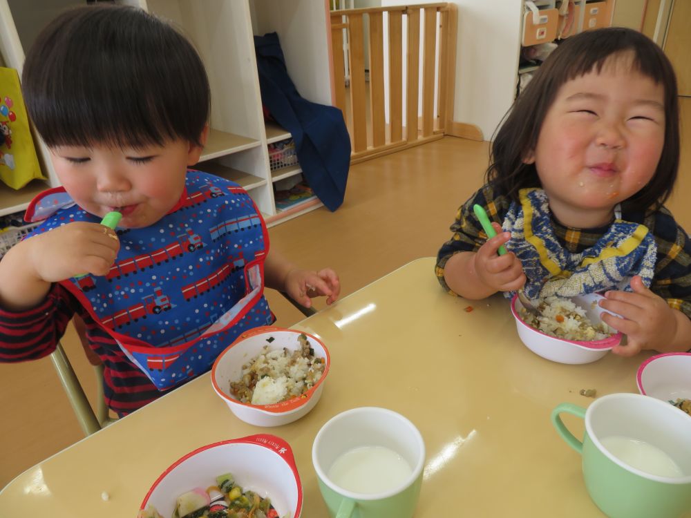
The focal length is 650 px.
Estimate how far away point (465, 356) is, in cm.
65.8
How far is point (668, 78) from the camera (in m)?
0.681
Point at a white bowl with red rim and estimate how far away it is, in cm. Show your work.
Pixel: (250, 352)
Endpoints: (211, 371), (323, 380)
Apparent size = sqrt((323 - 211)^2 + (380 - 371)^2) = 112 px
Physical size: about 10.9 cm
Distance from the camera = focal length * physical size / apparent size = 650 * 10.9 / 112 = 63.3 cm
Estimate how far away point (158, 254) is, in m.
0.743
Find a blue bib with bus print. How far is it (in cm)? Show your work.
Pixel: (175, 278)
Endpoints: (61, 282), (262, 274)
Apparent size = sqrt((262 - 61)^2 + (282 - 274)^2) = 201 px
Physical size: about 23.5 cm
Distance from the camera = focal length * physical size / apparent size = 650 * 23.5 / 201 = 76.0 cm
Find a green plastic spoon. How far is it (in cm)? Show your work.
Pixel: (502, 251)
Endpoints: (475, 204), (533, 313)
Apparent size = sqrt((533 - 475)^2 + (313 - 204)^2) = 123 px
Physical size: about 12.5 cm
Distance from the camera = focal length * physical size / apparent size = 650 * 12.5 / 123 = 66.1 cm
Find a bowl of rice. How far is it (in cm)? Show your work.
Pixel: (271, 375)
Endpoints: (214, 389), (329, 361)
Apparent size = sqrt((329 - 214)^2 + (389 - 361)^2) = 118 px
Physical size: about 11.4 cm
Distance from the camera = focal length * physical size / apparent size = 650 * 11.4 / 118 = 62.8 cm
